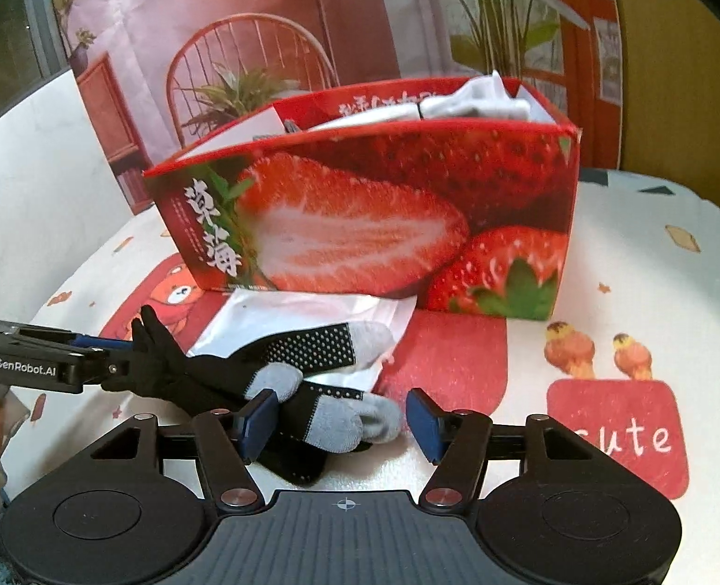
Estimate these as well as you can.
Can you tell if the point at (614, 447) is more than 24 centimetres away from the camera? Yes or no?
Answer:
No
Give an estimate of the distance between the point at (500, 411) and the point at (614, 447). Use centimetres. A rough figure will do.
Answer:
7
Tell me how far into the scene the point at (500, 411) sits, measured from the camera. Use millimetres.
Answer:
173
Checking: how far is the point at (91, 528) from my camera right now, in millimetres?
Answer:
34
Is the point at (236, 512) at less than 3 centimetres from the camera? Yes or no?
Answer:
No
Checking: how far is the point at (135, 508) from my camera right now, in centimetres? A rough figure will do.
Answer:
4
